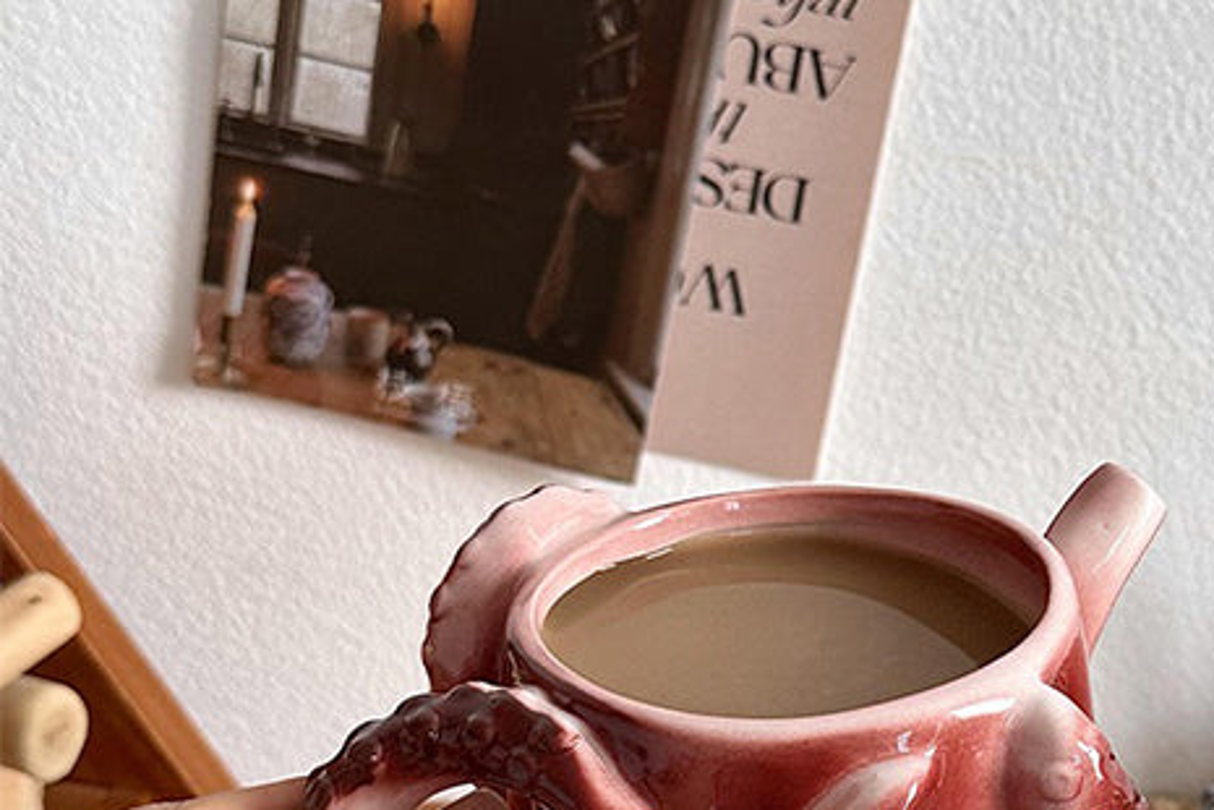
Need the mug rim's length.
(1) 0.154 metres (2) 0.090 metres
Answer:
2
